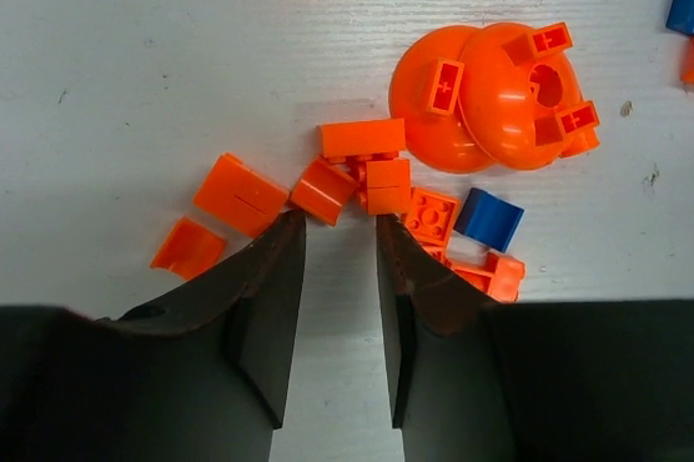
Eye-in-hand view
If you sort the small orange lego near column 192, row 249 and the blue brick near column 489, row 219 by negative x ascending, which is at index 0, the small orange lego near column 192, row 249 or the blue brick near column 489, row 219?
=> The blue brick
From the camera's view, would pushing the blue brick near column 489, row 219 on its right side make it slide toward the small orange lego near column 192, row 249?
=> Yes
